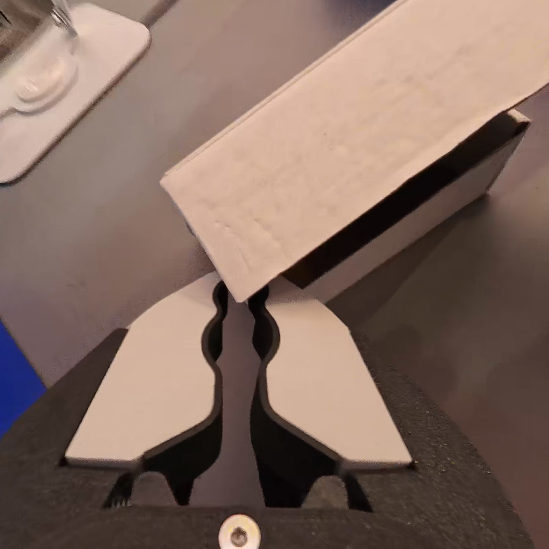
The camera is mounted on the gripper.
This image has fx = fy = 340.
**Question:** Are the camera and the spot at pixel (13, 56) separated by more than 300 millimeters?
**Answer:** Yes

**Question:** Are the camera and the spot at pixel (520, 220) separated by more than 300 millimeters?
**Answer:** No

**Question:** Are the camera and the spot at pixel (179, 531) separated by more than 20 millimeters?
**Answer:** Yes

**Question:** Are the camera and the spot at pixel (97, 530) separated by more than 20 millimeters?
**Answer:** Yes

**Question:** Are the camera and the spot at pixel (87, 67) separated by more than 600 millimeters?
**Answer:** No

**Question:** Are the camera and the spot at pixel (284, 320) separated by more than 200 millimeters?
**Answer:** No

